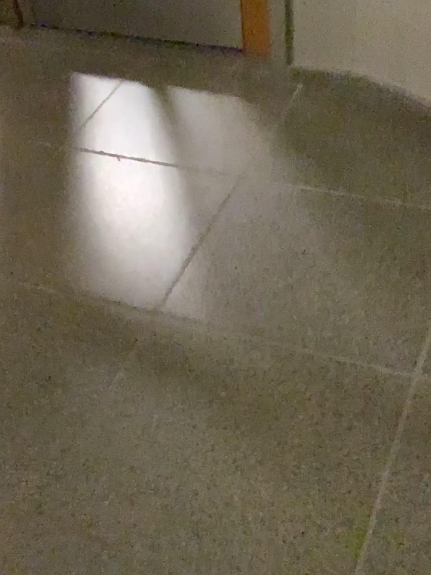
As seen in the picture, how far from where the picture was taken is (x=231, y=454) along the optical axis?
2089 millimetres

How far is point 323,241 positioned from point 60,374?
867 millimetres

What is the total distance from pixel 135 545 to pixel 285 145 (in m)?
1.56

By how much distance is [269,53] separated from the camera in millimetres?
3290

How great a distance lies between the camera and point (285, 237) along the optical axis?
265 centimetres

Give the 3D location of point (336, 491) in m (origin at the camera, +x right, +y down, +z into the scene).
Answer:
(0.27, 0.45, 1.99)

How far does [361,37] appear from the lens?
122 inches

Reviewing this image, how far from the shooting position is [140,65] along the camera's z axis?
138 inches

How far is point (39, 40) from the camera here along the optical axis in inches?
148

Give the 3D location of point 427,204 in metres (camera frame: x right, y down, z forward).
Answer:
(0.65, -0.26, 2.71)

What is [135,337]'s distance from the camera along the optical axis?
240 centimetres

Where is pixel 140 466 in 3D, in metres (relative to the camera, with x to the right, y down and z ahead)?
(-0.18, 0.42, 2.08)

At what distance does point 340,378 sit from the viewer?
2231mm

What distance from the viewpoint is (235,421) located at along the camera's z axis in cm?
216
